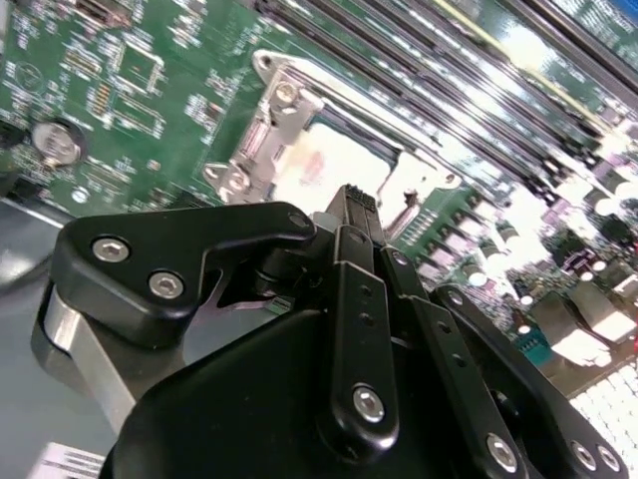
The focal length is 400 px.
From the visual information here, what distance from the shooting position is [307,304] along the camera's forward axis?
0.104 meters

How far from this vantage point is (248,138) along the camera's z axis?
169mm

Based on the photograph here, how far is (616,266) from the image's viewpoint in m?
0.194

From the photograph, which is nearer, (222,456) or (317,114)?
(222,456)

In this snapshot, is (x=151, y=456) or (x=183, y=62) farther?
(x=183, y=62)

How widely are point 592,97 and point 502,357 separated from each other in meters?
0.120

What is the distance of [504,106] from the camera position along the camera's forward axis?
15.9 centimetres

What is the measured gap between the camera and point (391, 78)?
0.155 metres

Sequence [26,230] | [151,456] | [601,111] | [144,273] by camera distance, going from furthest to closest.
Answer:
[26,230], [601,111], [144,273], [151,456]

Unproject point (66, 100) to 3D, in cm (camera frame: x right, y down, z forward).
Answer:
(-11.0, -6.0, 17.0)

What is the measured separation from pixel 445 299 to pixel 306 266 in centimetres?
4.3

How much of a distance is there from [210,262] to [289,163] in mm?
90

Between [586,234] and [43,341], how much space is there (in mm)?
218

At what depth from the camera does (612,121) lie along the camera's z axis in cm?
16.0

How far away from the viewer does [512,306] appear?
8.57 inches

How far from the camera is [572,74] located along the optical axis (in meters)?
0.152

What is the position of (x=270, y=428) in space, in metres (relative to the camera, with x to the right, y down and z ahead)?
(-0.007, 0.029, 0.060)

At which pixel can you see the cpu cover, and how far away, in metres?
(284, 95), 0.158 metres
